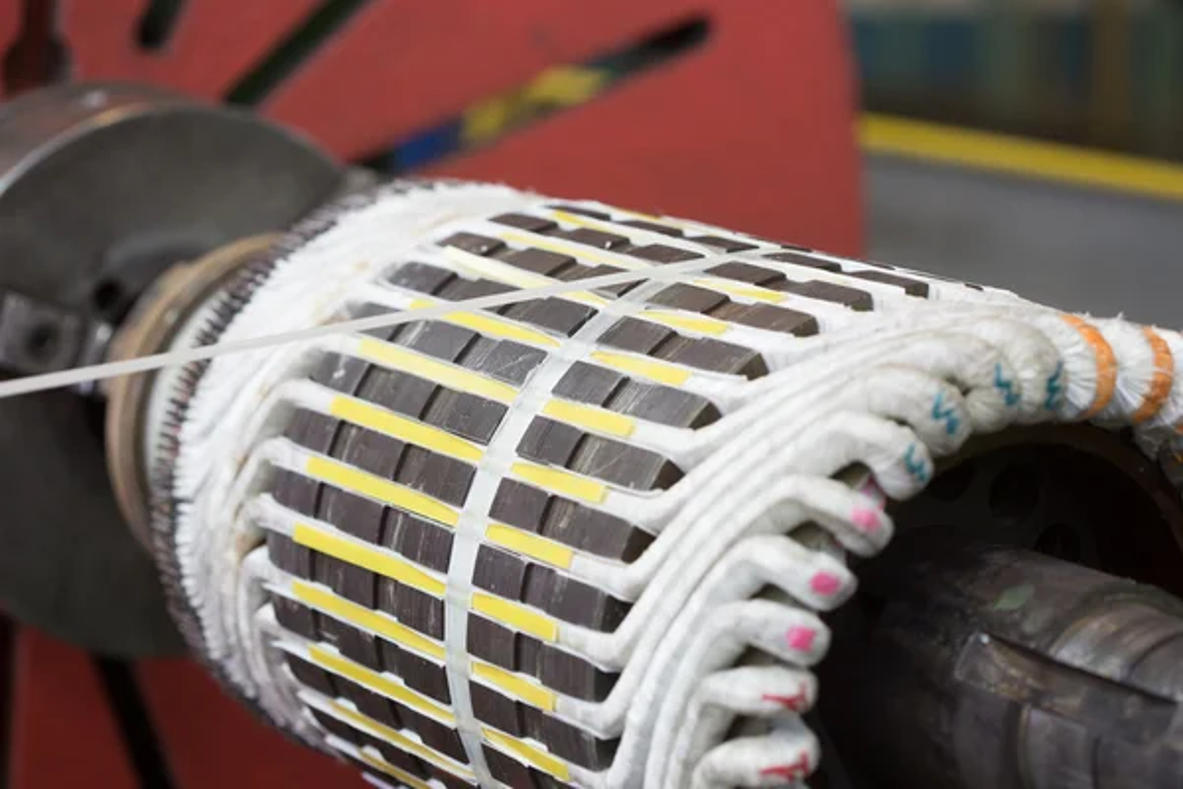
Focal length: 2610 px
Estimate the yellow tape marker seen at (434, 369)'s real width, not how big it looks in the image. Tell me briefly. My estimate is 1 centimetre.
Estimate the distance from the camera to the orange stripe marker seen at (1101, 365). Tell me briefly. Its depth is about 118 centimetres.
